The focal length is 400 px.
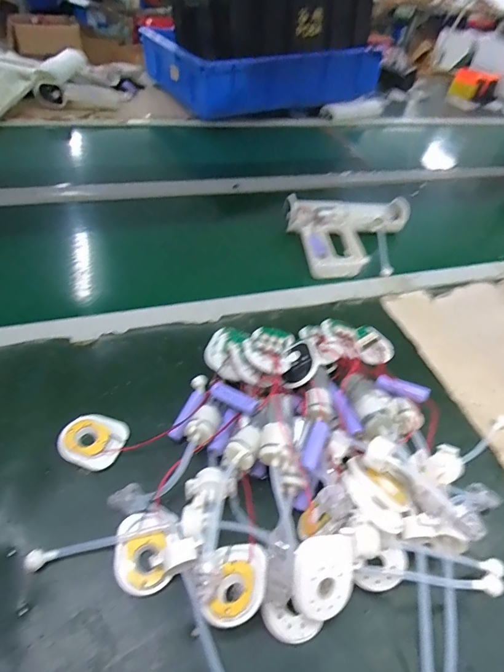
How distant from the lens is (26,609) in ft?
0.954

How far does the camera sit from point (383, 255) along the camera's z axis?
27.53 inches

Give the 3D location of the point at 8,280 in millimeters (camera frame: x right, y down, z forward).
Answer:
(-489, -112, 802)

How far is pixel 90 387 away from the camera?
16.88 inches

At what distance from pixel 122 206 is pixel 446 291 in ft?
1.798

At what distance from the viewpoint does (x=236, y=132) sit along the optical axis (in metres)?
1.102

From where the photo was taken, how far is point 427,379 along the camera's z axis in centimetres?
48.9

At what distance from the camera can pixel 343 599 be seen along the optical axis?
0.291 metres

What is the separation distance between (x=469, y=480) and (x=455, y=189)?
1.322 meters

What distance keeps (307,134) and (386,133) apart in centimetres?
51.2

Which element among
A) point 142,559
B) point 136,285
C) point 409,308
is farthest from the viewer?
point 136,285

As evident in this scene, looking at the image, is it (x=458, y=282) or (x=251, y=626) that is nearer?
(x=251, y=626)

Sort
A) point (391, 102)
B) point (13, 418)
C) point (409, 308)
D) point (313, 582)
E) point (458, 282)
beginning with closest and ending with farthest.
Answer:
point (313, 582) → point (13, 418) → point (409, 308) → point (458, 282) → point (391, 102)

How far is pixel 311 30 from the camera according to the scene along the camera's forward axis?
106.2 cm

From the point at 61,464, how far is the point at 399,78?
61.83 inches

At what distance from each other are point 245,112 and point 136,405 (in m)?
0.926

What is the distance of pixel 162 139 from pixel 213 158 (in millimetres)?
140

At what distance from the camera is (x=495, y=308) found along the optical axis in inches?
23.67

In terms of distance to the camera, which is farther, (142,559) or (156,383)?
(156,383)

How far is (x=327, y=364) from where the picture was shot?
442mm

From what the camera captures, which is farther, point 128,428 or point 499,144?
point 499,144

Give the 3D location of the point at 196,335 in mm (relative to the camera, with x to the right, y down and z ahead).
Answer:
(-67, 0, 486)

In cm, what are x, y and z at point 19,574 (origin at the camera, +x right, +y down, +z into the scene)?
(-17.6, 18.0, 30.1)
